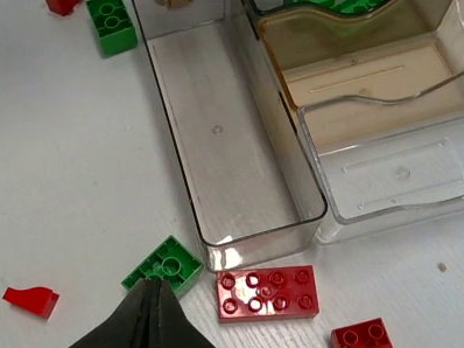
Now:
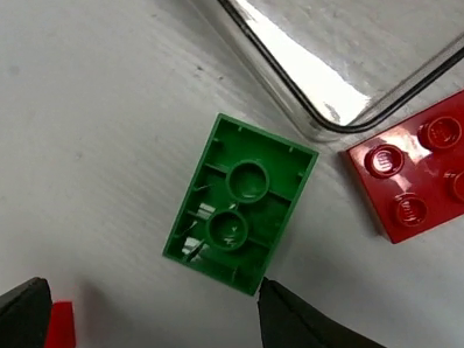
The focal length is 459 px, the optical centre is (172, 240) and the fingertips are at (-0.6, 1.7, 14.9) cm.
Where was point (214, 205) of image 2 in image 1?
[153, 271]
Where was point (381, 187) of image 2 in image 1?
[224, 292]
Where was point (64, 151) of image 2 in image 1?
[98, 226]
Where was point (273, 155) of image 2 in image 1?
[186, 260]
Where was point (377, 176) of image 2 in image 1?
[223, 287]
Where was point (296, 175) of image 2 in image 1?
[191, 271]
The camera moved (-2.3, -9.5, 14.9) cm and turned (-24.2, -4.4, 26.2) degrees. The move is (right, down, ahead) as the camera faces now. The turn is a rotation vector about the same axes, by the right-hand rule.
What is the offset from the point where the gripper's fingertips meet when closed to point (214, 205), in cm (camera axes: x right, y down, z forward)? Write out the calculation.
Same point in image 1: (153, 271)
Lens distortion: small
Without the rotation = (153, 271) rotated by (24.2, 4.4, -26.2) degrees = (158, 74)
Shift in y = 74 − 205 = -131 px
Pixels from centre = 74 − 240 = -166 px
Depth = (focal length × move down − pixels from centre × move ahead) / shift = (459 × (-9.5) − (-166) × 14.9) / (-131) = (-4360.5 − (-2473.4)) / (-131) = -1887.1 / (-131) = 14.4 cm
Right of the camera = (x − centre x) × depth / focal length = (214 − 172) × 14.4 / 459 = 1.3 cm
Down from the camera = (y − centre y) × depth / focal length = (205 − 240) × 14.4 / 459 = -1.1 cm
Offset = (right, down, depth) − fingertips = (1.3, -1.1, 14.4) − (-0.6, 1.7, 14.9) = (1.9, -2.8, -0.5) cm
Would closing now pinch that exact spot? no
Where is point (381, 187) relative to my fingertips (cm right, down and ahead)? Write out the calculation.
Same point in image 1: (224, 292)
Lens distortion: small
Without the rotation = (224, 292) rotated by (24.2, 4.4, -26.2) degrees = (236, 60)
Shift in x = 236 − 381 = -145 px
Pixels from centre = 236 − 172 = 64 px
Depth = (focal length × move right − pixels from centre × move ahead) / shift = (459 × (-2.3) − 64 × 14.9) / (-145) = (-1055.7 − 953.6) / (-145) = -2009.3 / (-145) = 13.9 cm
Right of the camera = (x − centre x) × depth / focal length = (381 − 172) × 13.9 / 459 = 6.3 cm
Down from the camera = (y − centre y) × depth / focal length = (187 − 240) × 13.9 / 459 = -1.6 cm
Offset = (right, down, depth) − fingertips = (6.3, -1.6, 13.9) − (-0.6, 1.7, 14.9) = (6.9, -3.3, -1.0) cm
Would closing now pinch that exact spot? no
